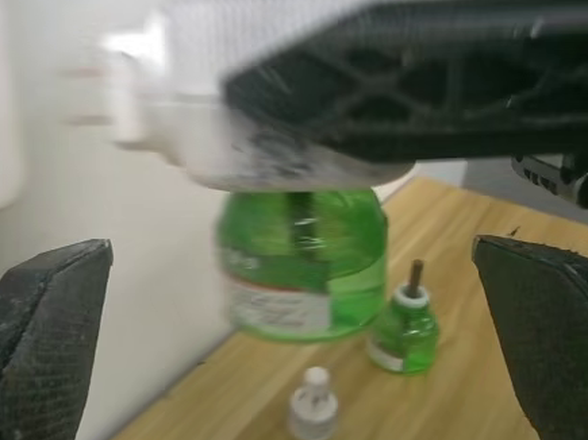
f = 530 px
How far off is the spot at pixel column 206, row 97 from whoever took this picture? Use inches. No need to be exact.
Depth: 4 inches.
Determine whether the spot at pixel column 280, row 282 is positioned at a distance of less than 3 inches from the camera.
No
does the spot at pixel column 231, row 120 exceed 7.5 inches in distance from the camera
No
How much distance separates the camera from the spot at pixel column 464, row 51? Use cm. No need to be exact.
The spot at pixel column 464, row 51 sits about 8 centimetres away.
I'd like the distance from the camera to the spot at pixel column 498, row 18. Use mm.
Somewhere near 82 millimetres.
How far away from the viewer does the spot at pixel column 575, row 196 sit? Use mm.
The depth is 105 millimetres.
